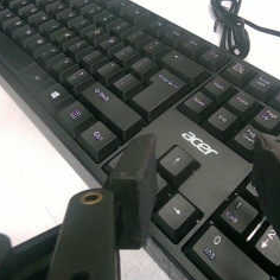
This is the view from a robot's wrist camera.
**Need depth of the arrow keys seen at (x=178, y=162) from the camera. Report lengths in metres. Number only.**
0.133

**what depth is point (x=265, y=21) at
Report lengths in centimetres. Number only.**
23.3

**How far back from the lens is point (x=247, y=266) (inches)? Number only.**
4.0

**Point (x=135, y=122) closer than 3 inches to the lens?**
No.

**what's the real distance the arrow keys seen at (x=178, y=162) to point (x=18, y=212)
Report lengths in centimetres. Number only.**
9.2

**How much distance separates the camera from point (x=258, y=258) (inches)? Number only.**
4.0

